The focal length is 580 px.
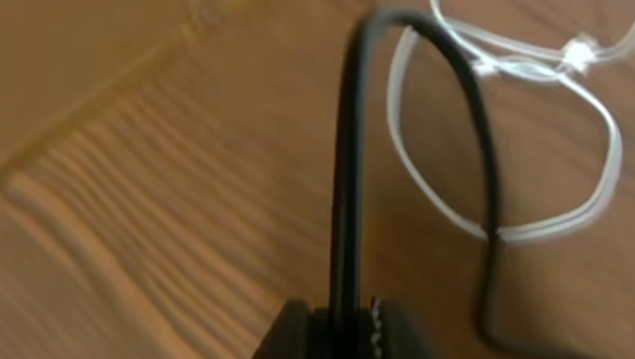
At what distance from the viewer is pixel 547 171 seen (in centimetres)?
29.1

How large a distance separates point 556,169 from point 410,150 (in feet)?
0.251

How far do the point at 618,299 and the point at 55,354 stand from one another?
0.239 m

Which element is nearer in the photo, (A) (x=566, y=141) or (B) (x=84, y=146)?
(B) (x=84, y=146)

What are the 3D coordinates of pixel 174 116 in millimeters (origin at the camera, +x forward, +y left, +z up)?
(292, 71, 32)

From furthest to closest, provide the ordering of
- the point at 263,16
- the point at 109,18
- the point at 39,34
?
the point at 263,16 > the point at 109,18 > the point at 39,34

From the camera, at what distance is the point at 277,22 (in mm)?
329

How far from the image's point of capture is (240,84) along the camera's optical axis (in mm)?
305

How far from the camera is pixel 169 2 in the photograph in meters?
0.285

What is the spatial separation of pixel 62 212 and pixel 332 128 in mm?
131

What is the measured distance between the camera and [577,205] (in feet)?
0.925

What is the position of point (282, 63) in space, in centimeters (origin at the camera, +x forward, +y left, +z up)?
(31.4, 1.9, 6.4)

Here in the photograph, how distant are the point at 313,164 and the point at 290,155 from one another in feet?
0.041

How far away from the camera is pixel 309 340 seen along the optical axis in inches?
3.27

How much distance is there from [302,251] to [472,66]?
0.150m

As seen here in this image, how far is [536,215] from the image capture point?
0.911 ft

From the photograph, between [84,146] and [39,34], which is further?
[84,146]

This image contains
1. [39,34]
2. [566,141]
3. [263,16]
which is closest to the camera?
[39,34]

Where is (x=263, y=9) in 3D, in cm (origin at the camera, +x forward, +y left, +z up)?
(33.2, 3.1, 9.9)

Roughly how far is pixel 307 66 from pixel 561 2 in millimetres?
177

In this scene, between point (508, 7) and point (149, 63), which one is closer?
point (149, 63)

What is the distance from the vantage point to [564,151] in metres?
0.298

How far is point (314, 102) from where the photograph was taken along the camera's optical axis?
0.994 feet
